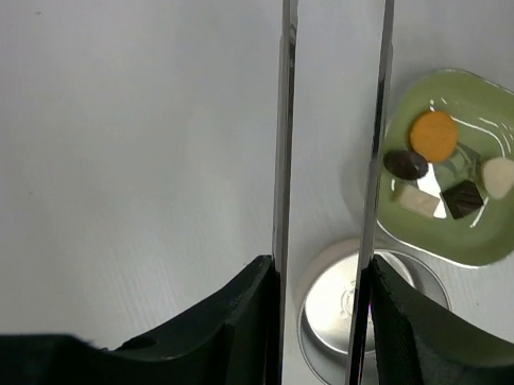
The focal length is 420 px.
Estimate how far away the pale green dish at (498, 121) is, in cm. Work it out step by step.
True span ~ 14.5 cm
Opposite edges: (425, 250), (500, 87)
Span in pixels = sqrt((500 - 425)**2 + (250 - 87)**2) = 179 px
Distance = focal length * true span / span in pixels = 420 * 14.5 / 179 = 34.0 cm
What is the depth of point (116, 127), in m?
0.34
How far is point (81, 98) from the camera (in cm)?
33.1
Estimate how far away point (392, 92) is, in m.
0.35
